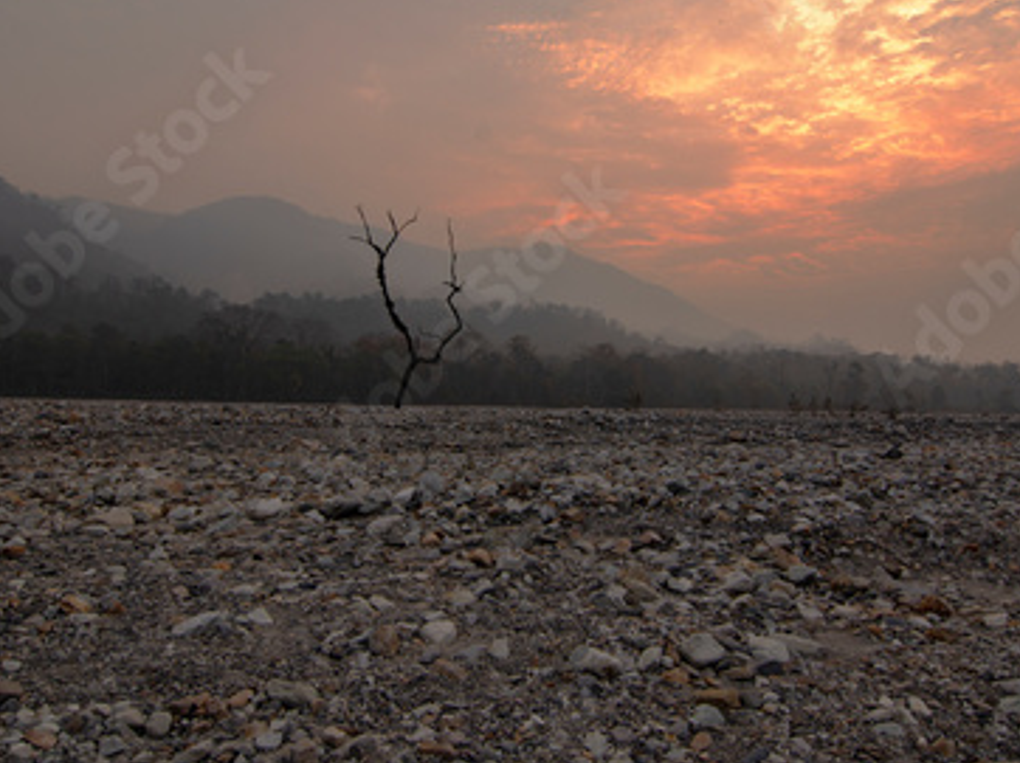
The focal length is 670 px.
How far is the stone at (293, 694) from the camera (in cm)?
331.1
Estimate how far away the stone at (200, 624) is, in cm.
403.9
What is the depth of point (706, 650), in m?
3.744
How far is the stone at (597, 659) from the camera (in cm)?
360.7
